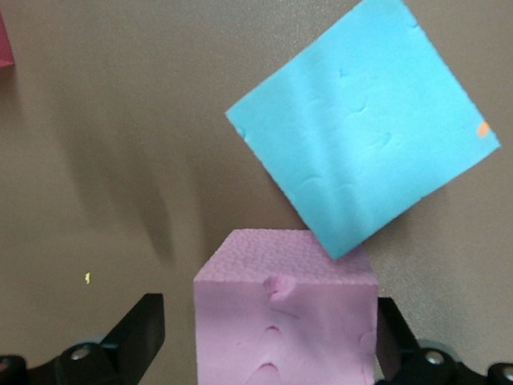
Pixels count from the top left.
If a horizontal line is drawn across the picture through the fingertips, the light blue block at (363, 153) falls above it.
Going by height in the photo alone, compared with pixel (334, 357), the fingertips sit higher.
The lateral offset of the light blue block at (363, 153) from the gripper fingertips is 32 millimetres right.
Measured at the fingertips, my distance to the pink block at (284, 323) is 56 millimetres.
